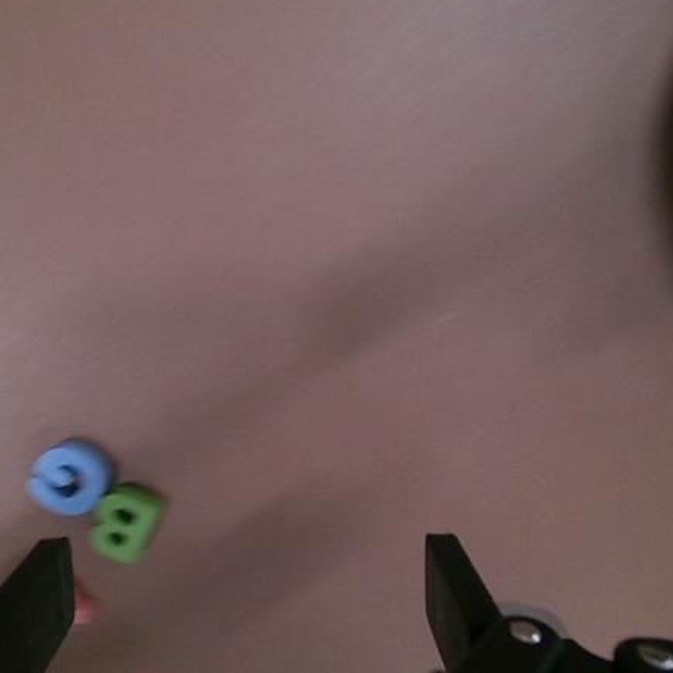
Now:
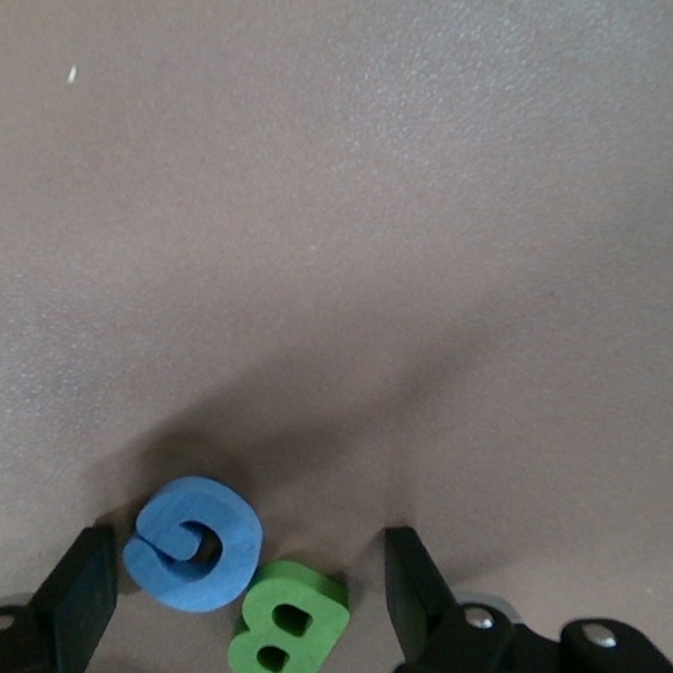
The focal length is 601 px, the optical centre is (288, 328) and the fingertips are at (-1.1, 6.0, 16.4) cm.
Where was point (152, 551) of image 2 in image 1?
[44, 484]
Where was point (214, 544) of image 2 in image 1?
[80, 476]
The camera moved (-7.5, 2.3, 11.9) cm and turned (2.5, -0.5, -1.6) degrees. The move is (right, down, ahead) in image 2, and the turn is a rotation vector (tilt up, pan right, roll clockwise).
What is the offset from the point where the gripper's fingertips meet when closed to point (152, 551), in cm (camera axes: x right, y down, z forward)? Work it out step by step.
Same point in image 1: (44, 484)
Lens distortion: small
Corrected for the turn = (44, 484) rotated by (-2.5, 0.5, 1.6) degrees = (43, 505)
Parallax in x = 43 - 152 = -109 px
Pixels from centre = 43 - 288 = -245 px
Depth = (focal length * move right - pixels from centre * move ahead) / parallax = (601 * (-7.5) - (-245) * 11.9) / (-109) = (-4507.5 - (-2915.5)) / (-109) = -1592 / (-109) = 14.6 cm
Right of the camera = (x - centre x) * depth / focal length = (152 - 288) * 14.6 / 601 = -3.3 cm
Down from the camera = (y - centre y) * depth / focal length = (551 - 328) * 14.6 / 601 = 5.4 cm
From the fingertips = (right, down, depth) - fingertips = (-3.3, 5.4, 14.6) - (-1.1, 6.0, 16.4) = (-2.2, -0.6, -1.8) cm
Between the fingers? maybe
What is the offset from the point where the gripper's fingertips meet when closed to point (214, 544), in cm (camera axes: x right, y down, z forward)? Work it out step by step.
Same point in image 1: (80, 476)
Lens distortion: small
Corrected for the turn = (80, 476) rotated by (-2.5, 0.5, 1.6) degrees = (79, 498)
Parallax in x = 79 - 214 = -135 px
Pixels from centre = 79 - 288 = -209 px
Depth = (focal length * move right - pixels from centre * move ahead) / parallax = (601 * (-7.5) - (-209) * 11.9) / (-135) = (-4507.5 - (-2487.1)) / (-135) = -2020.4 / (-135) = 15.0 cm
Right of the camera = (x - centre x) * depth / focal length = (214 - 288) * 15.0 / 601 = -1.8 cm
Down from the camera = (y - centre y) * depth / focal length = (544 - 328) * 15.0 / 601 = 5.4 cm
From the fingertips = (right, down, depth) - fingertips = (-1.8, 5.4, 15.0) - (-1.1, 6.0, 16.4) = (-0.7, -0.6, -1.4) cm
Between the fingers? yes
